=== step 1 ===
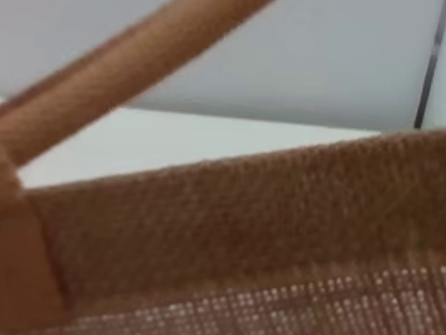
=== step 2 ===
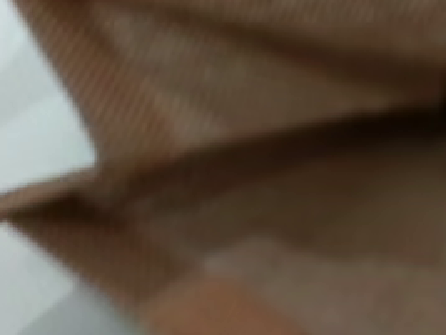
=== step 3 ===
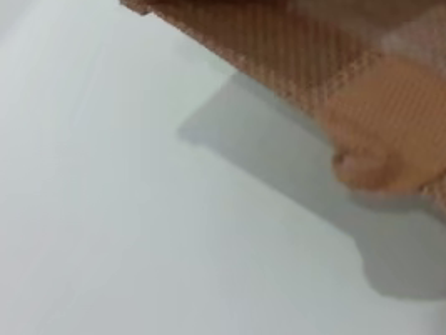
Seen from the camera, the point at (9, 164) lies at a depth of thirty-two centimetres.
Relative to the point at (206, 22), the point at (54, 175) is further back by four centimetres.
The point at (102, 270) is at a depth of twenty-eight centimetres.
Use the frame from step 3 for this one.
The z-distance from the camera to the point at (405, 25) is twenty-seven centimetres.
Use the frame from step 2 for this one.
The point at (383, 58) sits thirty-one centimetres from the camera.
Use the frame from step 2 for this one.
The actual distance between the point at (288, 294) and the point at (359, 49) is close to eight centimetres.
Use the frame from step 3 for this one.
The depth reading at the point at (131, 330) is twenty-seven centimetres.
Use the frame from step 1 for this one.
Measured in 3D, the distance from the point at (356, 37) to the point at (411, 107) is nine centimetres.
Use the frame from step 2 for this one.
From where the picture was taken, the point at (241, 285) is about thirty centimetres away.
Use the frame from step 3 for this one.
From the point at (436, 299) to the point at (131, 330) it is eight centimetres.
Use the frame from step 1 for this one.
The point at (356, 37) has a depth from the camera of eighty-nine centimetres.
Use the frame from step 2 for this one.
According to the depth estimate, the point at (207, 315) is twenty-eight centimetres from the camera.
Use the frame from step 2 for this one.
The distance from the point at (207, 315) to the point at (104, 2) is nine centimetres.
